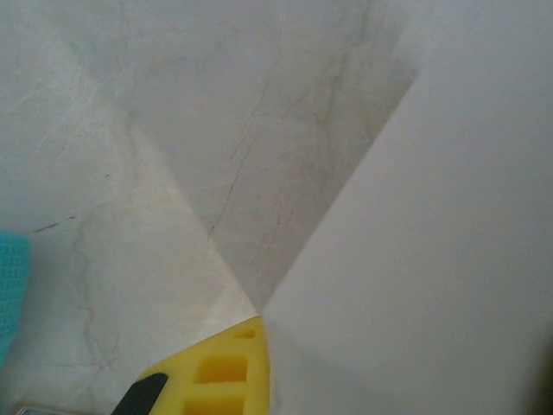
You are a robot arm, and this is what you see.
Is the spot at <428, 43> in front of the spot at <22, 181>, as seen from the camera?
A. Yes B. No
B
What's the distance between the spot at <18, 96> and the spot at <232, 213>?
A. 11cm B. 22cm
A
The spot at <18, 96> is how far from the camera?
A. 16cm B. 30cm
A
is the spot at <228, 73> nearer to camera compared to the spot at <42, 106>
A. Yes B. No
B
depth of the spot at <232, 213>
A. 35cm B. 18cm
B
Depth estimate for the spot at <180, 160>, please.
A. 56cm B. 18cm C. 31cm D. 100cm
B
